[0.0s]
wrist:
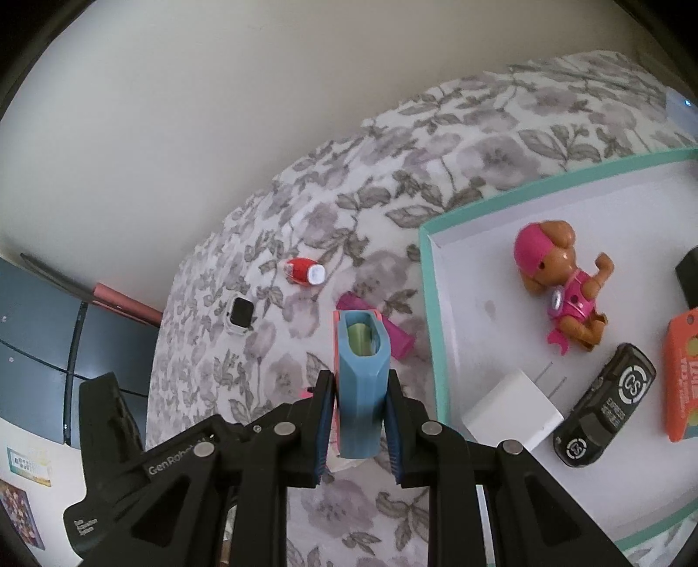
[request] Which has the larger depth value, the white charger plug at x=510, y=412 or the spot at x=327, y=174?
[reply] spot at x=327, y=174
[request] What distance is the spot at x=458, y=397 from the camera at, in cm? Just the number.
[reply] 15.5
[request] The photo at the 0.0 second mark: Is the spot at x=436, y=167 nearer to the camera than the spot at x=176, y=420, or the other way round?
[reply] spot at x=436, y=167
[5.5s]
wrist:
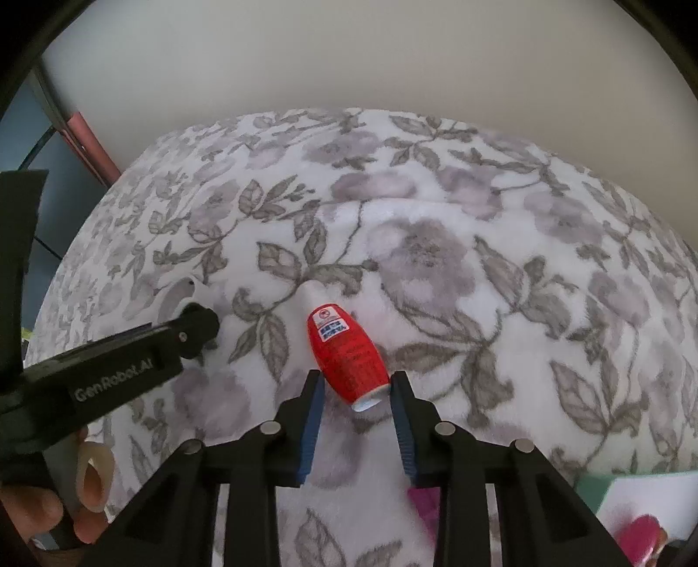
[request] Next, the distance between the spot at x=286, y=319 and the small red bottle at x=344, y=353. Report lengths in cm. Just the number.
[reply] 5.4
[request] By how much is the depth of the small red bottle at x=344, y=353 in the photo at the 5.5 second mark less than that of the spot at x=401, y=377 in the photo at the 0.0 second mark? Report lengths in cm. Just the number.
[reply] 6.8
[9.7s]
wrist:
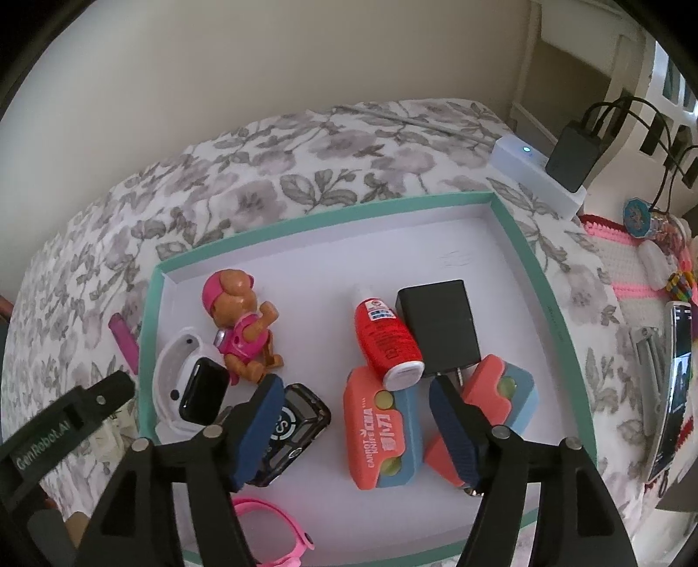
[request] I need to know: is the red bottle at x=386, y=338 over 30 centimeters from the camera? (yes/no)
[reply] no
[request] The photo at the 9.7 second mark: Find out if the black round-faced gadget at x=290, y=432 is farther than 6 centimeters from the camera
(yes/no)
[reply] yes
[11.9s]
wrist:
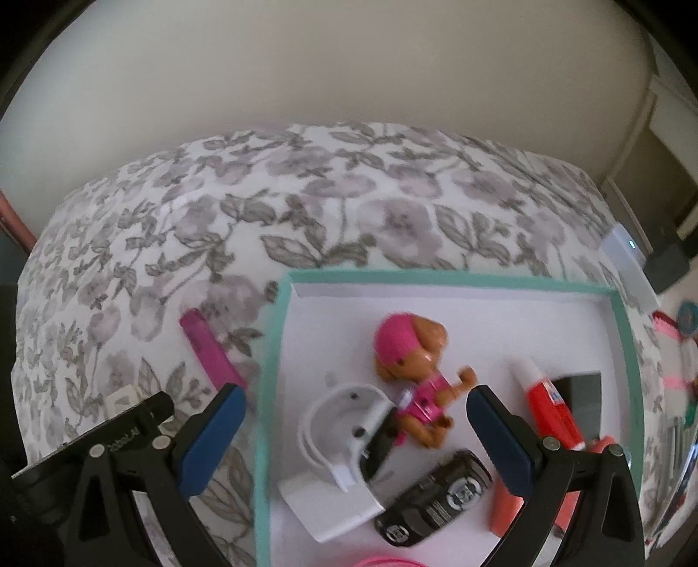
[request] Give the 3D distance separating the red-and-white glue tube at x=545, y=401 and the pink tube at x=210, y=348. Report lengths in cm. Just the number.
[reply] 22.5
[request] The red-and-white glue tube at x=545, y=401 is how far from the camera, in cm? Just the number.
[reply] 12.3
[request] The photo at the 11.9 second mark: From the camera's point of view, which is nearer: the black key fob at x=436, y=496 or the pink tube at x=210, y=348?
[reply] black key fob
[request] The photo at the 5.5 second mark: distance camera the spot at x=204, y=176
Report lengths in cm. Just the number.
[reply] 26.1
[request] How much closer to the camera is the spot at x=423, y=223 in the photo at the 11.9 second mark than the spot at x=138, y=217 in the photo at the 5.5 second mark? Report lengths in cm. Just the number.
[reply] 4.7
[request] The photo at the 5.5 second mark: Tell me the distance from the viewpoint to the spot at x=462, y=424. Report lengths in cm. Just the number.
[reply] 11.7
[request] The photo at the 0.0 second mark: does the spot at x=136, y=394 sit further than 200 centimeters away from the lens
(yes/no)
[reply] no
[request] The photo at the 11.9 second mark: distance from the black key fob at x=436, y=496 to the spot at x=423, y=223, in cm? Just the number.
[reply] 20.3
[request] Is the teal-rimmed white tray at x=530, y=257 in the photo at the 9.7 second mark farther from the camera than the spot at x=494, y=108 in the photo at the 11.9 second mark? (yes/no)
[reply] no
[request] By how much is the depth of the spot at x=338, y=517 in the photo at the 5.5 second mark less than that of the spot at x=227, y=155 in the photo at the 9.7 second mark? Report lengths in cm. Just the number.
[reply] 17.9
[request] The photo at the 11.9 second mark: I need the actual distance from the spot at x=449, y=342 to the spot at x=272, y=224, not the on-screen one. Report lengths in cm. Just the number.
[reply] 17.7
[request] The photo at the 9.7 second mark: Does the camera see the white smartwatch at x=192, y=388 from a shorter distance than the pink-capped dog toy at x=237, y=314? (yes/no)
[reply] yes
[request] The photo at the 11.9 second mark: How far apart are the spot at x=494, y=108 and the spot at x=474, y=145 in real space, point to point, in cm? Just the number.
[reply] 9.2
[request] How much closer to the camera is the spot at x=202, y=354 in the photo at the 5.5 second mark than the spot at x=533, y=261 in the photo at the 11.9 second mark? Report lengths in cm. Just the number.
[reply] 4.6
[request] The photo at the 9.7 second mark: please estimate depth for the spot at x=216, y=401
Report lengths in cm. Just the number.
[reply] 13.1
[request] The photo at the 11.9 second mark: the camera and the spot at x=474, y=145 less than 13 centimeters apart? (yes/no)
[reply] no
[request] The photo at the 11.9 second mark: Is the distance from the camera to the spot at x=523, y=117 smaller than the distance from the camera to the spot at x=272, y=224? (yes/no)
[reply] no
